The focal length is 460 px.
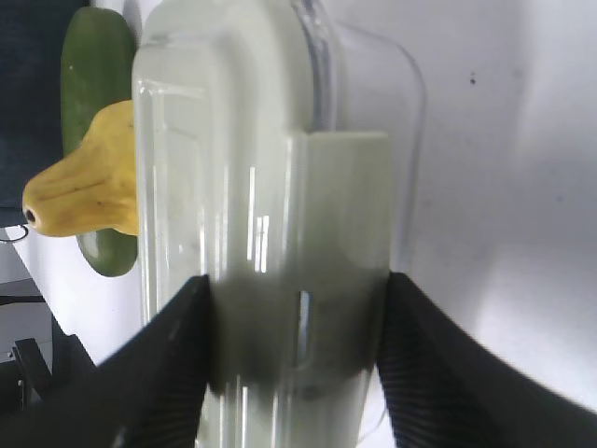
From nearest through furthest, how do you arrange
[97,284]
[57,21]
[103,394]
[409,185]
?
[103,394], [409,185], [57,21], [97,284]

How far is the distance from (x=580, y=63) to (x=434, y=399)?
8.4 centimetres

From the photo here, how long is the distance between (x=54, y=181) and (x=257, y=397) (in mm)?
140

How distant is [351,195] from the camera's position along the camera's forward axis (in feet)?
0.283

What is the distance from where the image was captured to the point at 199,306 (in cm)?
9.8

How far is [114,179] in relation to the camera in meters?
0.198

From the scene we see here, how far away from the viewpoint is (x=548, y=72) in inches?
4.41

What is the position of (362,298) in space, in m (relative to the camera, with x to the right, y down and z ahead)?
(0.013, 0.019, 0.096)

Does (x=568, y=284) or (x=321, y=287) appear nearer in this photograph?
(x=321, y=287)

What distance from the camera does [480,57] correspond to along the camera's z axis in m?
0.124

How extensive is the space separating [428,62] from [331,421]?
102 millimetres

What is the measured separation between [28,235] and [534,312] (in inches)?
26.96

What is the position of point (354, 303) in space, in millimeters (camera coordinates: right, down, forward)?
(11, 20, 94)

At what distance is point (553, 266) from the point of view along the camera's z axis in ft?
0.379

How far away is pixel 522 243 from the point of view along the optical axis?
4.76 inches

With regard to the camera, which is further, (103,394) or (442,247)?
(442,247)

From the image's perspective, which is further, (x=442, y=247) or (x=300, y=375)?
(x=442, y=247)

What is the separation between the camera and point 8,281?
0.823 m

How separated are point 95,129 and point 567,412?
208 millimetres

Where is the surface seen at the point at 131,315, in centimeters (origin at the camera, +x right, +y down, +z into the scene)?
(-13.0, 8.4, 35.6)

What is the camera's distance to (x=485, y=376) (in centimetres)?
7.3

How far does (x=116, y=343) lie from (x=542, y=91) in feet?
1.253

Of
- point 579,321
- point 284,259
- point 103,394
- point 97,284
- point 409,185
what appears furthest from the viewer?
point 97,284
